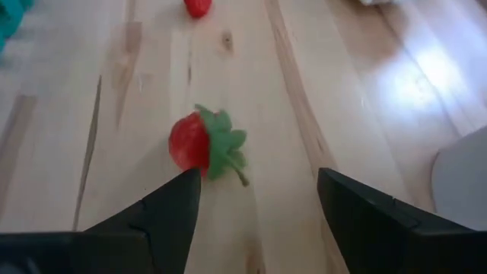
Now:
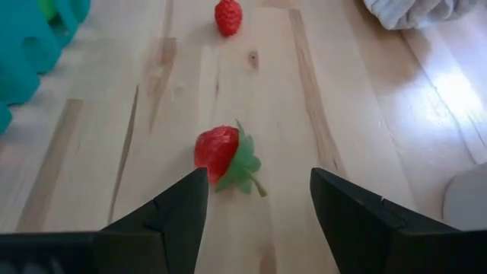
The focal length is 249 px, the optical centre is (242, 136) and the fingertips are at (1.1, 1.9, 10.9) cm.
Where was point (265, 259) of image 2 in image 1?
[252, 256]
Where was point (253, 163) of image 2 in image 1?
[233, 150]
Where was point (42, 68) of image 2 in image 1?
out of view
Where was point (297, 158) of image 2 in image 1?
[279, 142]
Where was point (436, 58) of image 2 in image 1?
[414, 33]
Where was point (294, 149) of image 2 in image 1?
[276, 132]
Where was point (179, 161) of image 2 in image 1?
[153, 155]
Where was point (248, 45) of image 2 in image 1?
[221, 26]
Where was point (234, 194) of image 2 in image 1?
[214, 185]
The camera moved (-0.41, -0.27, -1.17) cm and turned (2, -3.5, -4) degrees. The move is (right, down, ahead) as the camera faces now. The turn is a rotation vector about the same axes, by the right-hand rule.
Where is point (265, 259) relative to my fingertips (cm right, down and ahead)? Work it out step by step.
Same point in image 1: (252, 256)
Lens distortion: small
With the camera's turn undone = (252, 256) rotated by (-2, 3.5, 4) degrees = (259, 268)
Disparity in y = 268 - 259 = 9 px, too small to triangulate
Depth by eye: about 12.9 cm
Right of the camera = (x - centre x) * depth / focal length = (265 - 242) * 12.9 / 249 = 1.2 cm
Down from the camera = (y - centre y) * depth / focal length = (259 - 136) * 12.9 / 249 = 6.4 cm
Offset = (right, down, depth) - fingertips = (1.2, 6.4, 12.9) - (1.1, 1.9, 10.9) = (0.1, 4.5, 2.0) cm
Between the fingers? no
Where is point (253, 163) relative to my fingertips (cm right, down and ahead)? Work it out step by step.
Same point in image 1: (233, 150)
Lens distortion: small
With the camera's turn undone = (233, 150) rotated by (-2, 3.5, 4) degrees = (247, 159)
Disparity in x = 247 - 253 = -6 px, too small to triangulate
Depth by eye: about 15.1 cm
Right of the camera = (x - centre x) * depth / focal length = (253 - 242) * 15.1 / 249 = 0.7 cm
Down from the camera = (y - centre y) * depth / focal length = (163 - 136) * 15.1 / 249 = 1.6 cm
Offset = (right, down, depth) - fingertips = (0.7, 1.6, 15.1) - (1.1, 1.9, 10.9) = (-0.4, -0.3, 4.2) cm
Between the fingers? no
